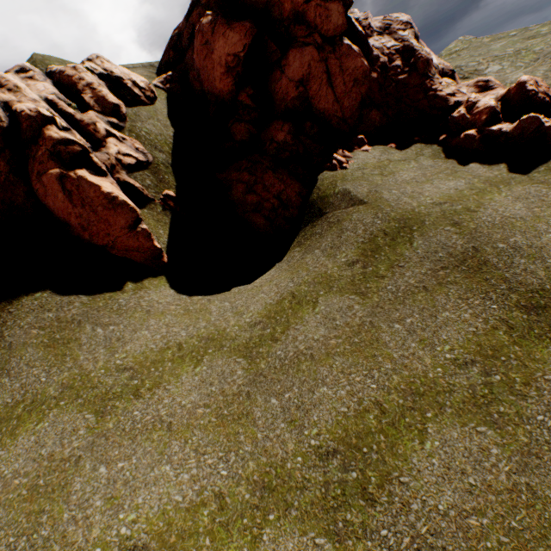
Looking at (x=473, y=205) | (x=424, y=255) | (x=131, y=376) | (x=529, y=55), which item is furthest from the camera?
(x=529, y=55)

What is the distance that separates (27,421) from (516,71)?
131 feet

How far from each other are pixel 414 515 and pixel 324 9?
537 inches

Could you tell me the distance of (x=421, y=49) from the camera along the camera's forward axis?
36.1ft

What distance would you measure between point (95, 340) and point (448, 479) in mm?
7585

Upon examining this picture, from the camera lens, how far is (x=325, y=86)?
34.3 feet

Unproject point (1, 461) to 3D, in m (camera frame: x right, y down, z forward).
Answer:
(-4.96, 3.37, 4.98)

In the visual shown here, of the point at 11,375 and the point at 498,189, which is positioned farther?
the point at 498,189

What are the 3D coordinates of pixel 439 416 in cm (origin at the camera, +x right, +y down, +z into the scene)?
(277, 238, 465)

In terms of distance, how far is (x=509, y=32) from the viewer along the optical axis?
42938 mm

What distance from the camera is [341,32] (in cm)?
998

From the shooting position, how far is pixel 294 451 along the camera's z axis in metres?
4.73

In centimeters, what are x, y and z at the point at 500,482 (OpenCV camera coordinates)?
(323, 297, 395)

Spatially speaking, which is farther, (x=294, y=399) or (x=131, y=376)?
(x=131, y=376)

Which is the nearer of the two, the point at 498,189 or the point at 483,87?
the point at 498,189

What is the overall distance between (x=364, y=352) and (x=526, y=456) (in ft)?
8.83

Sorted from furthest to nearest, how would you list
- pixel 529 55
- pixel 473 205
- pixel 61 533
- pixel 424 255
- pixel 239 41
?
pixel 529 55, pixel 239 41, pixel 473 205, pixel 424 255, pixel 61 533

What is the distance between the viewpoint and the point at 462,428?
447cm

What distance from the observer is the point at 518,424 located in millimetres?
4359

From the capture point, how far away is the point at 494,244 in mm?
6234

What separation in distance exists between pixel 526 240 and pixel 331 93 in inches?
334

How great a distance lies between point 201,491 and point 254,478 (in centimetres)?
85

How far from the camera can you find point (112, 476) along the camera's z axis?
4594mm
